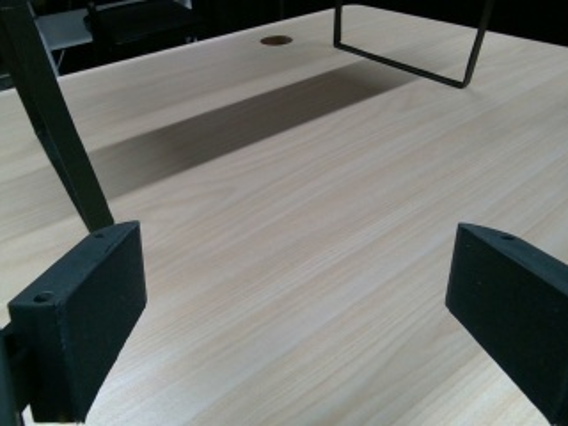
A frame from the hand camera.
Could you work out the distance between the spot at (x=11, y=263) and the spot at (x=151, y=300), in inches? 5.6 inches
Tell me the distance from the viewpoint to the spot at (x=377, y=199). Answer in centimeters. 38.6 centimeters
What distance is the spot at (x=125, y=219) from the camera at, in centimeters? 36.6 centimeters
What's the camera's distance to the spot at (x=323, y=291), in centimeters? 30.0 centimeters
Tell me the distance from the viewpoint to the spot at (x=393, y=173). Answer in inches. 16.5 inches
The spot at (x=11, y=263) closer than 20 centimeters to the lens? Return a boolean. false
